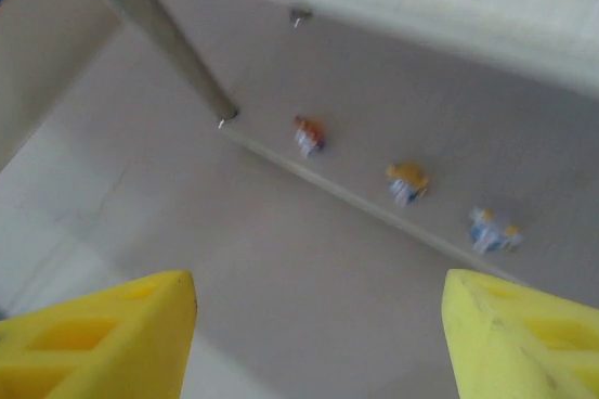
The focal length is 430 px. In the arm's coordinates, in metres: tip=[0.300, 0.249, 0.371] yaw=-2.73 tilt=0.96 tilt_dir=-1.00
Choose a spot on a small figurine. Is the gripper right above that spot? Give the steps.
Small figurine: pixel (407, 179)
Spot straight below the gripper: (400, 342)
Error right in the picture: about 0.022 m
Error up in the picture: about 0.126 m
Picture right, in the arm's axes = (cos(yaw), sin(yaw)) = (cos(-2.73), sin(-2.73)) = (-0.916, -0.400)
Picture up, in the arm's axes = (-sin(yaw), cos(yaw)) = (0.400, -0.916)
Move = error right * picture right + error up * picture up = 0.022 * (-0.916, -0.400) + 0.126 * (0.400, -0.916) = (0.030, -0.124) m
New position = tip + move = (0.300, 0.249) + (0.030, -0.124) = (0.330, 0.125) m
Distance to move = sqrt(0.030^2 + (-0.124)^2) = 0.128 m
Lined up (within 0.02 m)? 0.128 >= 0.02, so no
